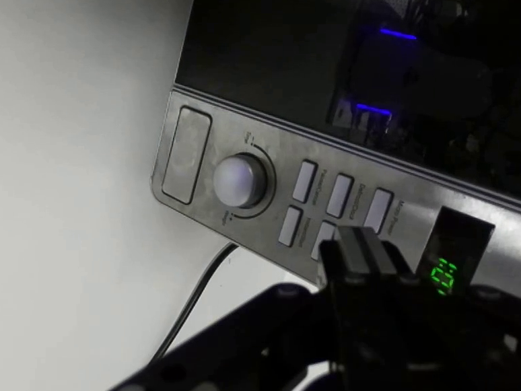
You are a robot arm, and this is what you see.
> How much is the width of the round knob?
Roughly 3.1 centimeters.
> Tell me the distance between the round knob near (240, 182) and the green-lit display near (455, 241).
About 11.6 centimeters apart.
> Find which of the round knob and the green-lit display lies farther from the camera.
The round knob sits farther back.
